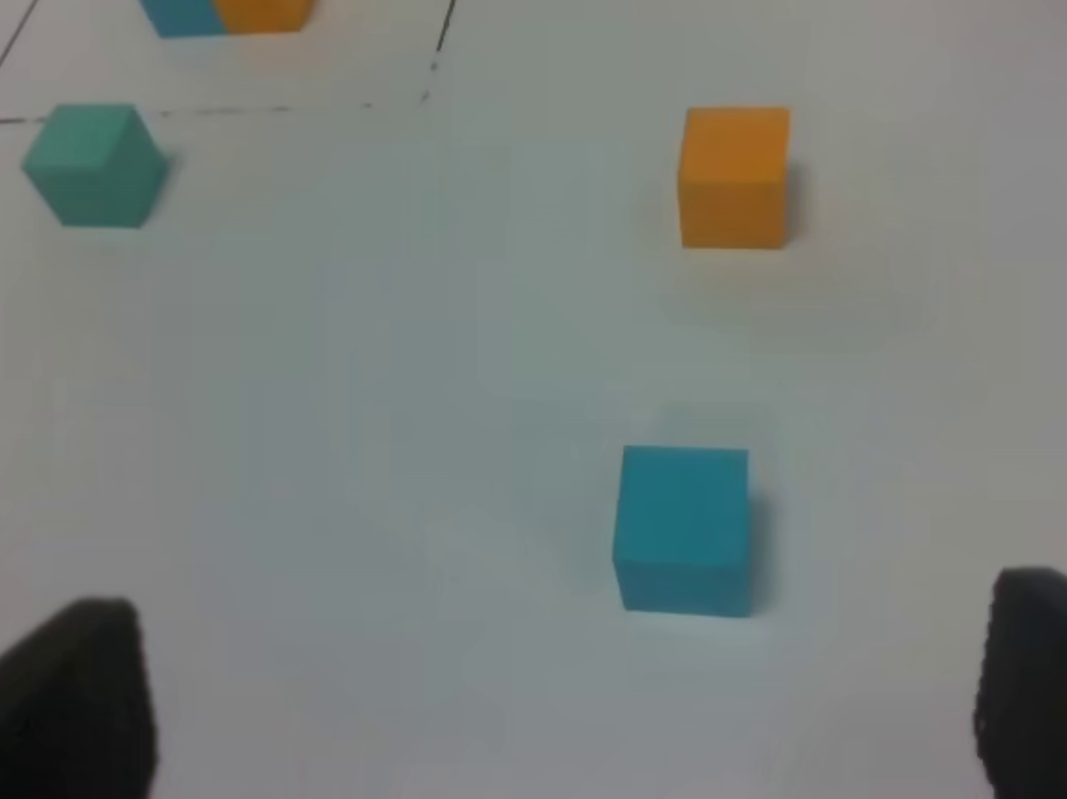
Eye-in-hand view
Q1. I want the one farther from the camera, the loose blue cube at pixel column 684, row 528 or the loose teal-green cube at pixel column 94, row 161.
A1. The loose teal-green cube, by depth.

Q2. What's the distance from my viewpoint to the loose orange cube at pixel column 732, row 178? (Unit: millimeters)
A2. 433 mm.

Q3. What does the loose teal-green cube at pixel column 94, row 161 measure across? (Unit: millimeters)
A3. I'd put it at 66 mm.

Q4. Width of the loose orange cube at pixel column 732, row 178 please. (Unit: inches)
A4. It measures about 1.6 in.

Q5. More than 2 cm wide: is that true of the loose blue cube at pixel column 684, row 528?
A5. Yes.

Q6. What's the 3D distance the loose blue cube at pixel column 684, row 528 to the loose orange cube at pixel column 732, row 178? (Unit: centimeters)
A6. It's about 14.9 cm.

